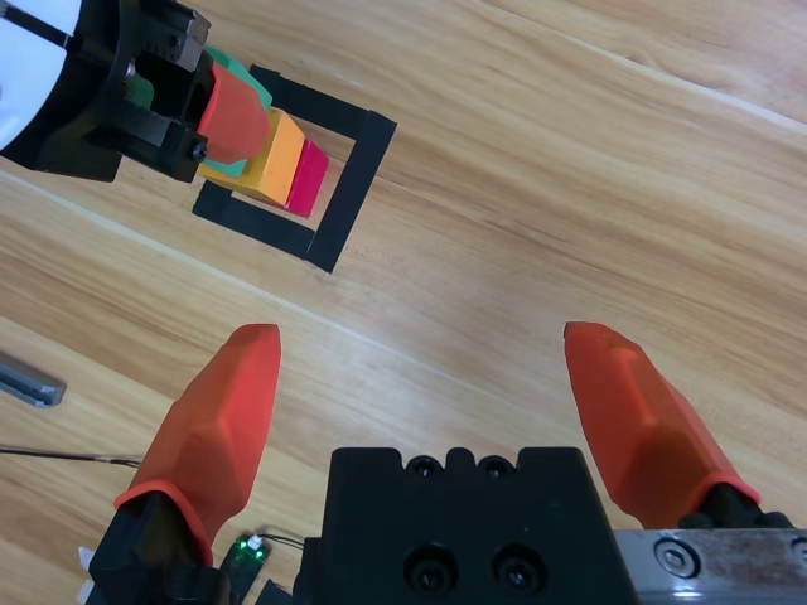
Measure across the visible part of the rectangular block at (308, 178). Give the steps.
True size ≈ 4.1 cm
Edges: (297, 215), (318, 147)
Size in the image = sqrt((318 - 297)^2 + (215 - 147)^2) = 71 px
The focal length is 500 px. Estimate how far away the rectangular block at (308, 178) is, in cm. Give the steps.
Depth = focal length * true size / size in the image = 500 * 4.1 / 71 = 28.9 cm
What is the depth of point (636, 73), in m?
0.293
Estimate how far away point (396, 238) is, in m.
0.309
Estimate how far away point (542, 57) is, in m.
0.298
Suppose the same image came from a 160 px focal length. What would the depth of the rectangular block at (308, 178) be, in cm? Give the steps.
Depth = focal length * true size / size in the image = 160 * 4.1 / 71 = 9.2 cm
